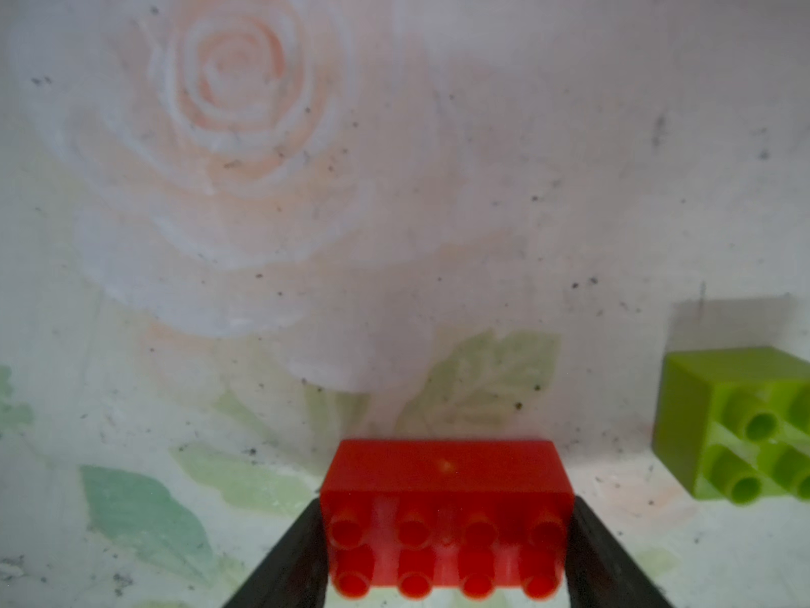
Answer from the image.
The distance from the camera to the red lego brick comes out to 3.2 inches.
